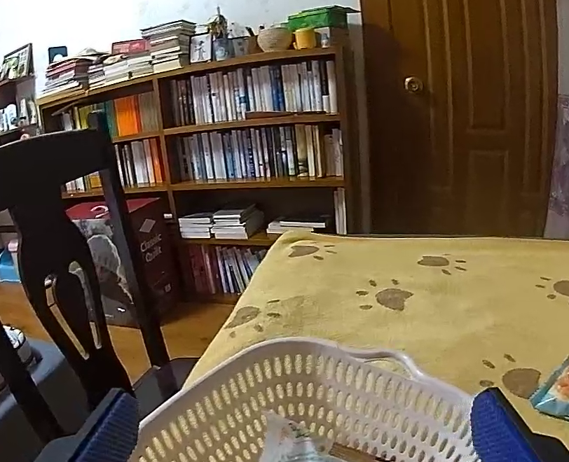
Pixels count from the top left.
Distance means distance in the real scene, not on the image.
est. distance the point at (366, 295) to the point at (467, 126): 5 ft
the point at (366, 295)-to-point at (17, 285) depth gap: 7 ft
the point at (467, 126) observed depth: 5 ft
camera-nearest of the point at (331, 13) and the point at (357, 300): the point at (357, 300)
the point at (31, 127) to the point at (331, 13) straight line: 6 ft
